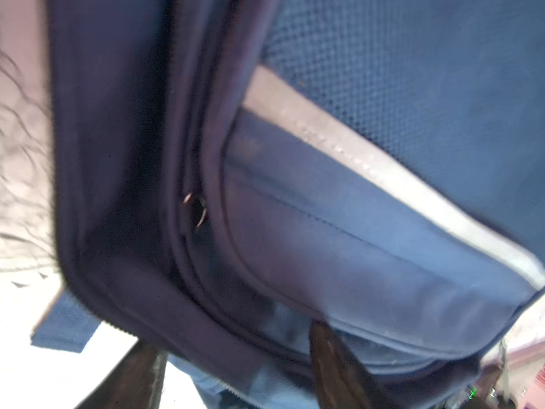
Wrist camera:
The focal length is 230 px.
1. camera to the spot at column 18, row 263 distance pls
8.6 centimetres.
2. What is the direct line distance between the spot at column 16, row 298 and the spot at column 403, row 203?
16.9 centimetres.
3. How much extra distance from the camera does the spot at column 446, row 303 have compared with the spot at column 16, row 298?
3.6 centimetres.
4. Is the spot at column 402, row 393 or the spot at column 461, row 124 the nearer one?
The spot at column 461, row 124.
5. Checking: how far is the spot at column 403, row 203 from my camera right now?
8.9 centimetres.
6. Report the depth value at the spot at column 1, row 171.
7.4 centimetres.
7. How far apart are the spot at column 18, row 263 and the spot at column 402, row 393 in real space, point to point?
19.0 centimetres.
